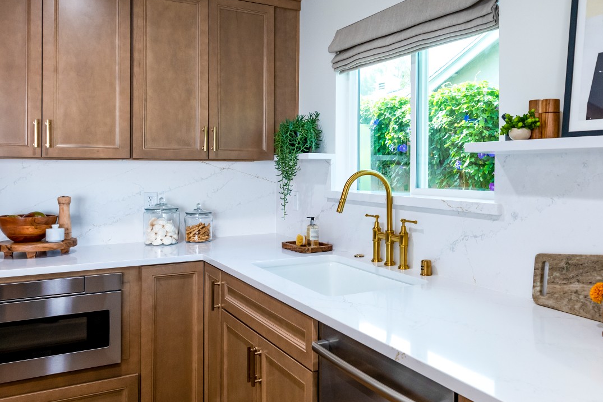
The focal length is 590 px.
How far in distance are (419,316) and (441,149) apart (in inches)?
40.6

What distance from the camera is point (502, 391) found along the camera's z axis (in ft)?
3.45

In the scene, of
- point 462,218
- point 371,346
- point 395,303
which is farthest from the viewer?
point 462,218

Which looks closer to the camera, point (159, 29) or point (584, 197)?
point (584, 197)

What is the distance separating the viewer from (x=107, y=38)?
314cm

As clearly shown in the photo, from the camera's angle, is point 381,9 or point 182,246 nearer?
point 381,9

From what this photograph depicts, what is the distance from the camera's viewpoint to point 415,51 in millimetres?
2521

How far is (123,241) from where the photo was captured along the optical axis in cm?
347

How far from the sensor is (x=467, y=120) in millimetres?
2313

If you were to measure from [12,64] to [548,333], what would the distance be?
266cm

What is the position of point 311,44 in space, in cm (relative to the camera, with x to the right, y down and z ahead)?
(7, -89, 346)

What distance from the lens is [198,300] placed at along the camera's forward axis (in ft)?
9.77

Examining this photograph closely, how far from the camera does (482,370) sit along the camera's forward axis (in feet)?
3.85

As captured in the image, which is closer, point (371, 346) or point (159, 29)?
point (371, 346)

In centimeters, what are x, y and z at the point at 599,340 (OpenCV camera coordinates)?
(75, 35, 139)

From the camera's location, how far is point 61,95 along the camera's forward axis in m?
3.06

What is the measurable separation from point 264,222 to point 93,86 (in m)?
1.27

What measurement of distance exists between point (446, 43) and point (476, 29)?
10.1 inches

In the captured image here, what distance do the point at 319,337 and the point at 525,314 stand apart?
2.03 feet

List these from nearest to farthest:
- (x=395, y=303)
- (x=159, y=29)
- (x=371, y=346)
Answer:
(x=371, y=346)
(x=395, y=303)
(x=159, y=29)

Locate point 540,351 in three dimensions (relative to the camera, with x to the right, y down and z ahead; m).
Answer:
(0.56, 0.35, 1.30)

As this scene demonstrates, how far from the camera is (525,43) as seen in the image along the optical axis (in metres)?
1.89

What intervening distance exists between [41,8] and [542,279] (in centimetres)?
260
